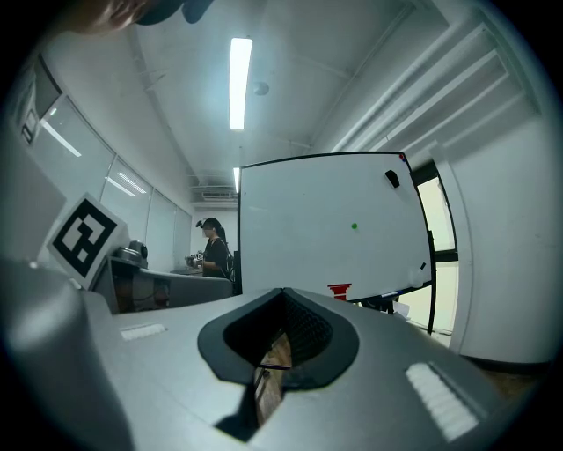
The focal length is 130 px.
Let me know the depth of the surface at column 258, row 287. about 0.714 m
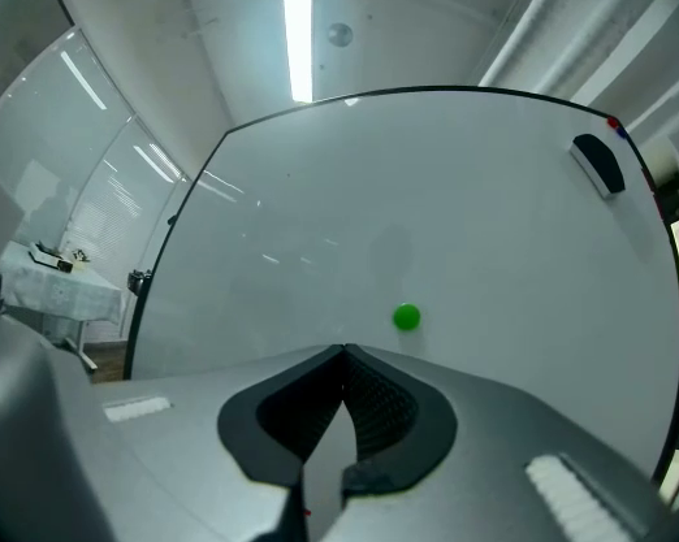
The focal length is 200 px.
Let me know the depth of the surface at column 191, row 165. about 2.282 m
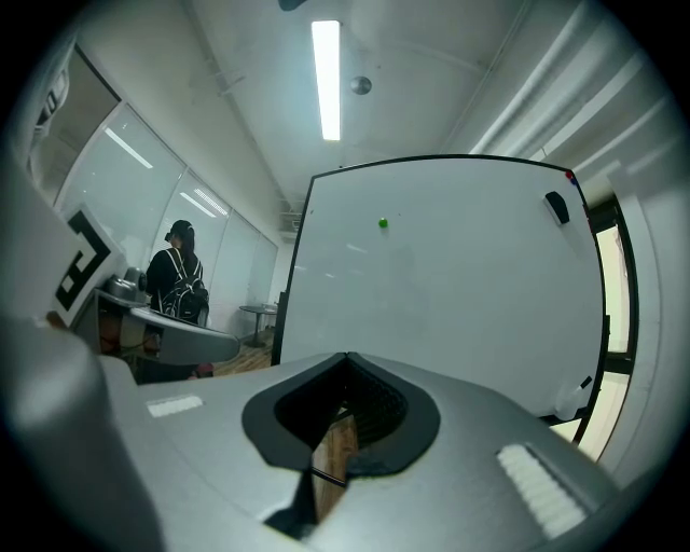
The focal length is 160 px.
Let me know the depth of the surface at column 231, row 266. about 2.707 m
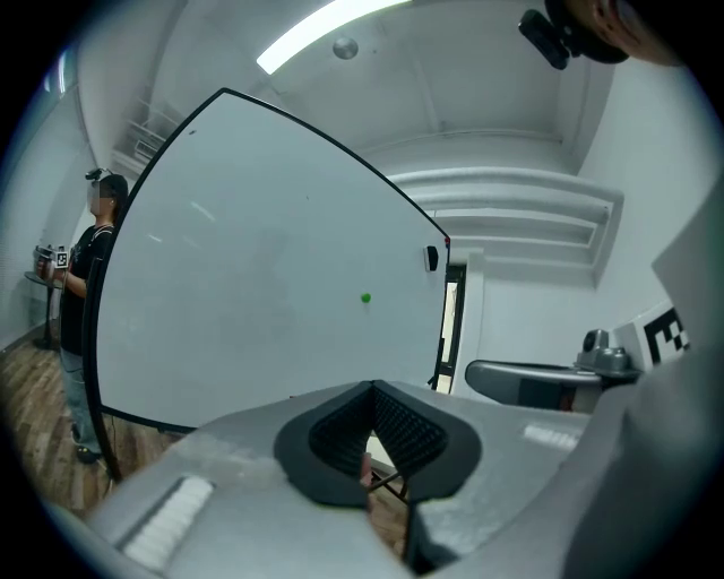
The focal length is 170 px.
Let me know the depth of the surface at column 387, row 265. about 0.606 m
